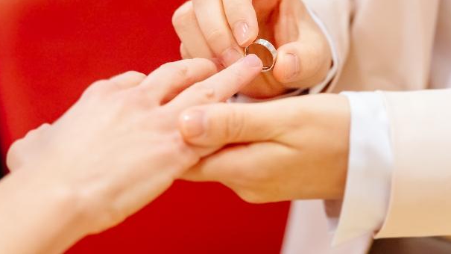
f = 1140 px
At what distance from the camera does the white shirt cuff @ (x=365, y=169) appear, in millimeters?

720mm

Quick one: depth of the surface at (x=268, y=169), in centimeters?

70.6cm

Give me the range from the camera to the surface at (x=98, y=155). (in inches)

25.6in

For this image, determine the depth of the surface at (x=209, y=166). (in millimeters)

696mm

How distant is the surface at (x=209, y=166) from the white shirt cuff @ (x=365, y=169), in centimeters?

10.0cm

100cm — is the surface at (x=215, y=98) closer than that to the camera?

yes

